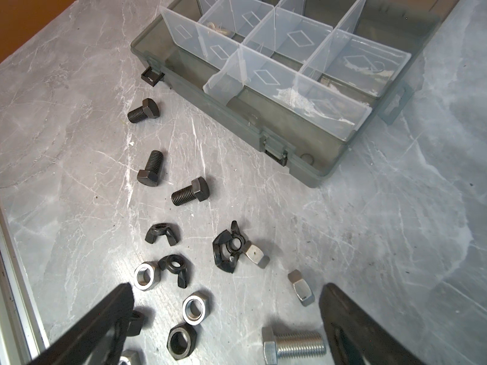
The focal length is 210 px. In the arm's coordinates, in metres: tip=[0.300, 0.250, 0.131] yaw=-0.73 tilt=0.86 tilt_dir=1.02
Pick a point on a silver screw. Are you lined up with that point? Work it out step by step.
Silver screw: at (300, 344)
Going straight down, the gripper lands at: (248, 277)
Offset right in the picture ~ 0.042 m
Offset up in the picture ~ -0.046 m
Picture right, in the arm's axes = (cos(yaw), sin(yaw)) = (cos(-0.73), sin(-0.73)) = (0.745, -0.667)
Picture up, in the arm's axes = (-sin(yaw), cos(yaw)) = (0.667, 0.745)
Move = offset right * picture right + offset up * picture up = 0.042 * (0.745, -0.667) + (-0.046) * (0.667, 0.745) = (0.001, -0.062) m
New position = tip + move = (0.300, 0.250) + (0.001, -0.062) = (0.301, 0.188) m
Distance to move = sqrt(0.001**2 + (-0.062)**2) = 0.062 m
Lined up (within 0.02 m)? 0.062 >= 0.02, so no
